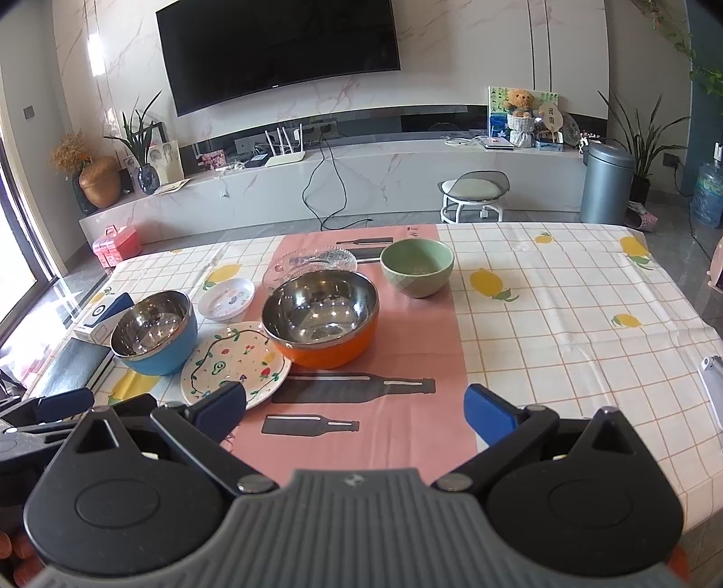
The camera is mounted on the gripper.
<question>Find the depth of the surface at 104,374.</question>
<answer>405 millimeters</answer>
<question>is the surface at 354,105 closer than 700 millimeters to the camera
(yes/no)</question>
<answer>no</answer>
<question>Is it more than 200 millimeters from the camera to the surface at 328,263? (yes/no)</question>
<answer>yes</answer>
<question>Guess how far the surface at 216,106 is from the lens.</question>
<answer>1545 millimeters</answer>
<question>What distance separates the surface at 489,371 from the surface at 216,106?</question>
<answer>1923 millimeters</answer>
<question>The surface at 328,263 and the surface at 104,374: distance?</question>
<answer>407 millimeters</answer>
